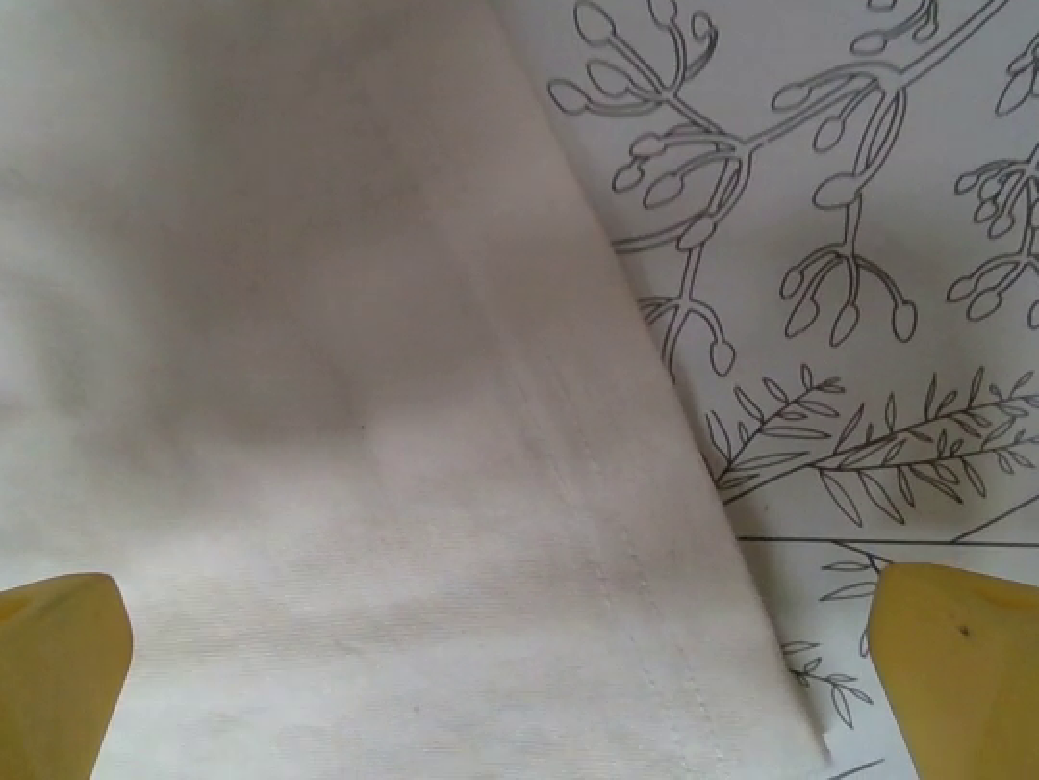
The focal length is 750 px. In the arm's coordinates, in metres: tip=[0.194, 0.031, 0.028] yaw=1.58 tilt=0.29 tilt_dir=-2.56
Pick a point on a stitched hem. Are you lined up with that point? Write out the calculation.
Stitched hem: pixel (639, 549)
Going straight down, the gripper lands at: (518, 534)
Offset right in the image ~ 0.018 m
Offset up in the image ~ -0.001 m
Image right, in the arm's axes = (cos(yaw), sin(yaw)) = (cos(1.58), sin(1.58)) = (-0.009, 1.000)
Image up, in the arm's axes = (-sin(yaw), cos(yaw)) = (-1.000, -0.009)
Move = offset right * image right + offset up * image up = 0.018 * (-0.009, 1.000) + (-0.001) * (-1.000, -0.009) = (0.001, 0.018) m
New position = tip + move = (0.194, 0.031) + (0.001, 0.018) = (0.195, 0.049) m
Distance to move = sqrt(0.001**2 + 0.018**2) = 0.018 m
Lined up (within 0.02 m)? 0.018 < 0.02, so yes
